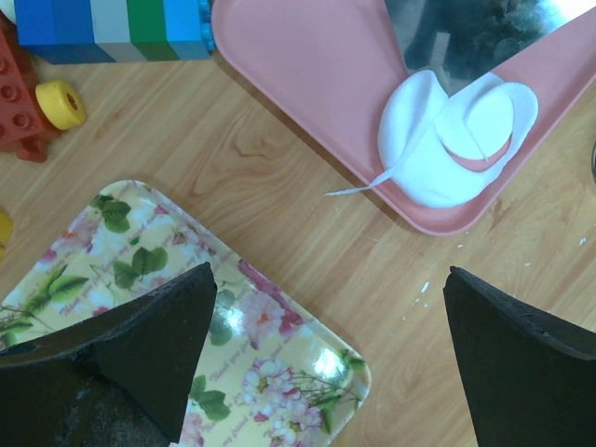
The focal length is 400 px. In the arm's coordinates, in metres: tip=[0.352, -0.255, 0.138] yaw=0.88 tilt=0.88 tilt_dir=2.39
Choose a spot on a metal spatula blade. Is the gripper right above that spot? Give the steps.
Metal spatula blade: pixel (458, 36)
Where the gripper would land: (314, 250)
Error right in the image: about 0.085 m
Error up in the image: about 0.135 m
Image right, in the arm's axes = (cos(yaw), sin(yaw)) = (cos(0.88), sin(0.88)) = (0.637, 0.771)
Image up, in the arm's axes = (-sin(yaw), cos(yaw)) = (-0.771, 0.637)
Move = error right * image right + error up * image up = 0.085 * (0.637, 0.771) + 0.135 * (-0.771, 0.637) = (-0.050, 0.152) m
Target = tip + move = (0.352, -0.255) + (-0.050, 0.152) = (0.302, -0.103) m
Length of the move = sqrt((-0.050)^2 + 0.152^2) = 0.160 m
Lined up (within 0.02 m)? 0.160 >= 0.02, so no
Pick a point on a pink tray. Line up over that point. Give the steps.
Pink tray: pixel (310, 48)
Where the gripper would land: (314, 250)
Error right in the image: about -0.005 m
Error up in the image: about 0.133 m
Image right, in the arm's axes = (cos(yaw), sin(yaw)) = (cos(0.88), sin(0.88)) = (0.637, 0.771)
Image up, in the arm's axes = (-sin(yaw), cos(yaw)) = (-0.771, 0.637)
Move = error right * image right + error up * image up = -0.005 * (0.637, 0.771) + 0.133 * (-0.771, 0.637) = (-0.106, 0.081) m
Target = tip + move = (0.352, -0.255) + (-0.106, 0.081) = (0.246, -0.174) m
Length of the move = sqrt((-0.106)^2 + 0.081^2) = 0.133 m
Lined up before the move (within 0.02 m)? 0.133 >= 0.02, so no
